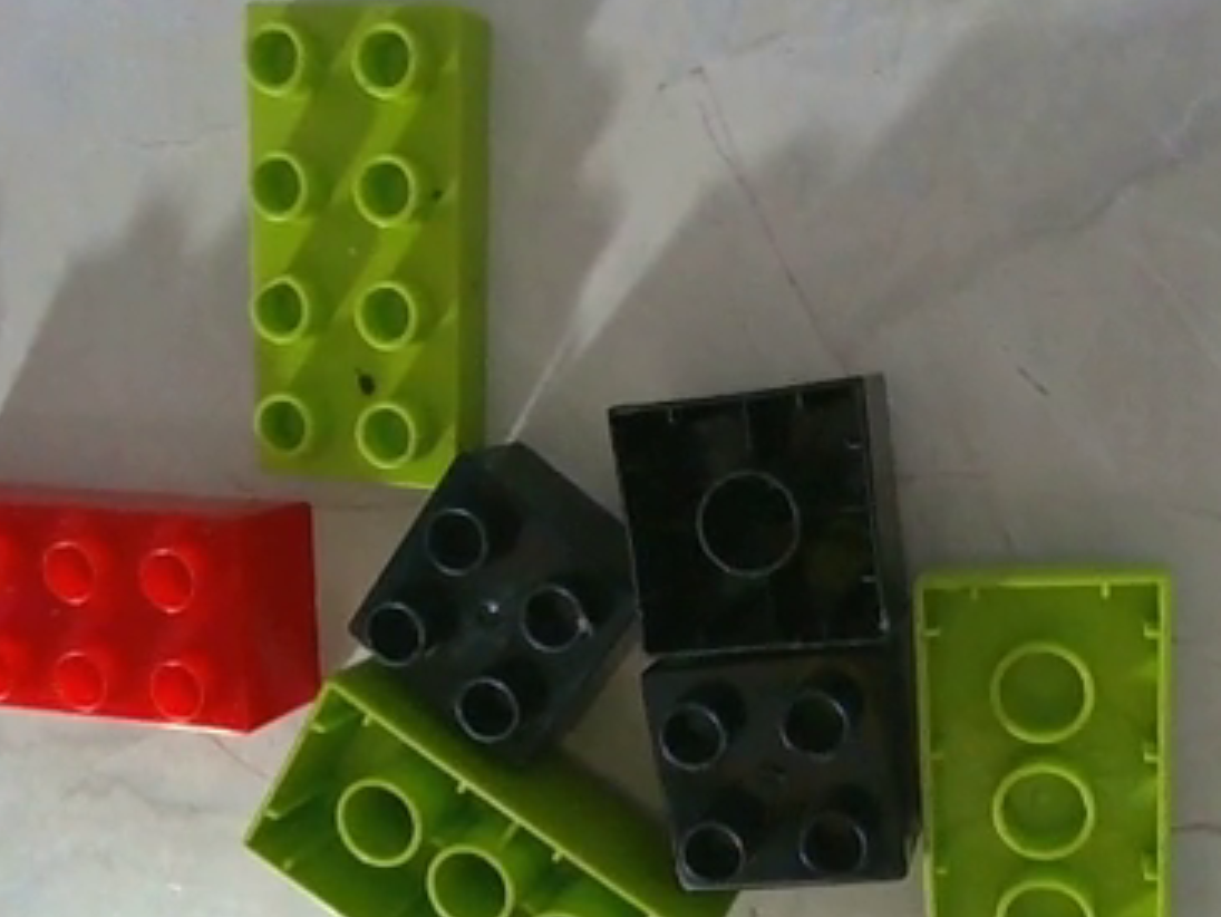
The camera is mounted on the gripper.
Question: If the red studded plastic brick located at (148, 607) and the lime green lego located at (362, 88) were swept rightward together in the camera's view, which of the lime green lego located at (362, 88) or the red studded plastic brick located at (148, 607) would be at the back, liable to be bumped from behind?
Answer: the red studded plastic brick

Question: Suppose the red studded plastic brick located at (148, 607) slid a tiny bit right within the picture. Would its on-screen distance from the lime green lego located at (362, 88) grow?
Answer: no

